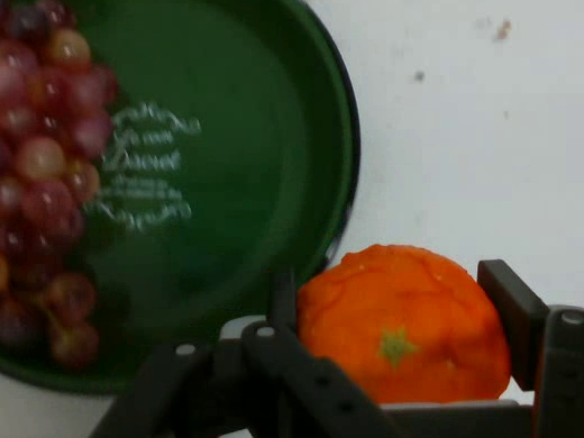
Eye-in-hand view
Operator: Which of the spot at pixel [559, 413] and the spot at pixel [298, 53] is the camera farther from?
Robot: spot at pixel [298, 53]
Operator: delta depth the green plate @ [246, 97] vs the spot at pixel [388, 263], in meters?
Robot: 0.154
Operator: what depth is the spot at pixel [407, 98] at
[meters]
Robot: 0.343
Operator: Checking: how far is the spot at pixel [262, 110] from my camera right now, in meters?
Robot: 0.341
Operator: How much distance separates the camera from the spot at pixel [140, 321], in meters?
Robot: 0.327
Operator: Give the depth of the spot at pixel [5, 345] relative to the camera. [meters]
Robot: 0.303
